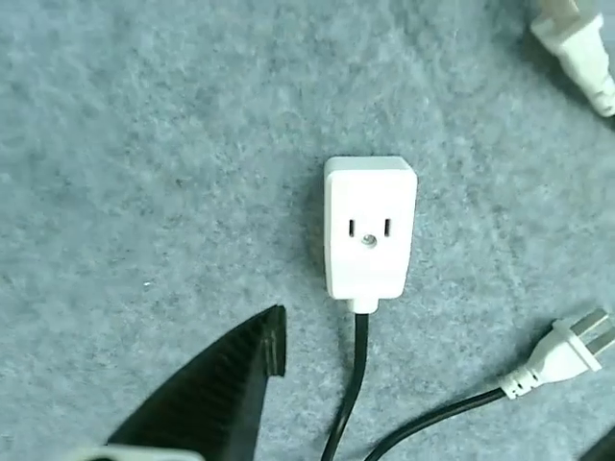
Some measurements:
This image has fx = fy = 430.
(1) Quick one: depth of the white two-prong plug near (x=566, y=347) (inches)?
Solution: 7.6 inches
(2) depth check: the point at (x=178, y=128) vs the point at (x=273, y=407), which is farther
Solution: the point at (x=273, y=407)
(3) For the point at (x=56, y=38) and the point at (x=13, y=230), which is farther from the camera?
Solution: the point at (x=13, y=230)
(4) Which of the point at (x=292, y=270) and the point at (x=474, y=90) is the camera farther from?
Solution: the point at (x=292, y=270)
(5) distance from camera to the point at (x=354, y=146) (inches)?
Solution: 6.3 inches
